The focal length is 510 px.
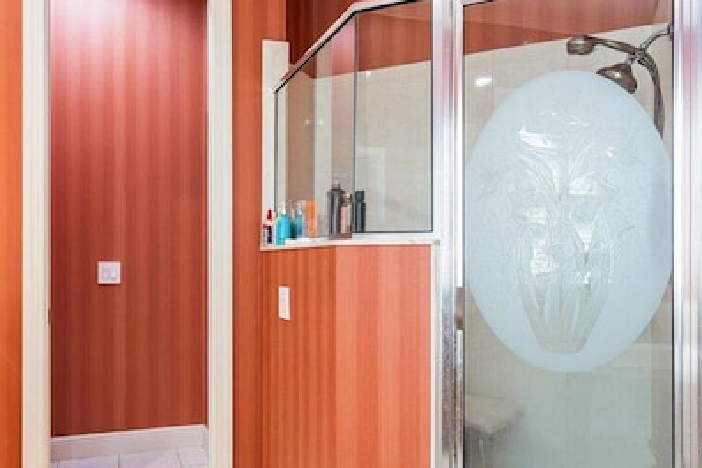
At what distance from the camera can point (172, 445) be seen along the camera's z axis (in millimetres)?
3144

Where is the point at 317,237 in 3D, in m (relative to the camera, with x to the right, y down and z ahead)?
(-0.14, 0.02, 2.04)

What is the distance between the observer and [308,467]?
6.01ft

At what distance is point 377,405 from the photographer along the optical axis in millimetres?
1597

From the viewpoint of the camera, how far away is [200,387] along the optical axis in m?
3.27

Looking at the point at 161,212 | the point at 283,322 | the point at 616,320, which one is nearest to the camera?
the point at 616,320

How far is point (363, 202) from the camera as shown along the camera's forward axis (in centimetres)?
189

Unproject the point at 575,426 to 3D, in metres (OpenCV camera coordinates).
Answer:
(0.70, 0.62, 1.66)

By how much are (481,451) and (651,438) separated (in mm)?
479

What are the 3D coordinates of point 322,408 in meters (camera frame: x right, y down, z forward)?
(-0.10, 0.62, 1.75)

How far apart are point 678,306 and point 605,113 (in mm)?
586

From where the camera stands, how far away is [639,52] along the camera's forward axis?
167cm

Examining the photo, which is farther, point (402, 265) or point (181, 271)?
point (181, 271)

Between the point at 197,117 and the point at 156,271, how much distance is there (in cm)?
105

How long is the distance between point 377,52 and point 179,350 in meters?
2.28

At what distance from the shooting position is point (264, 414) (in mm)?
2372

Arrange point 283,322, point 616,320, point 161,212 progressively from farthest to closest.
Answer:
point 161,212 > point 283,322 > point 616,320

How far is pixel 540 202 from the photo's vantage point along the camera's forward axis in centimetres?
166

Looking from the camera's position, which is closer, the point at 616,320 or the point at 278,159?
the point at 616,320

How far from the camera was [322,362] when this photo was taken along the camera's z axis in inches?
69.4

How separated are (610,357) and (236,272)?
1.59 meters

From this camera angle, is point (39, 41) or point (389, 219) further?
point (39, 41)

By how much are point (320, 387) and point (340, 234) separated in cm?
56
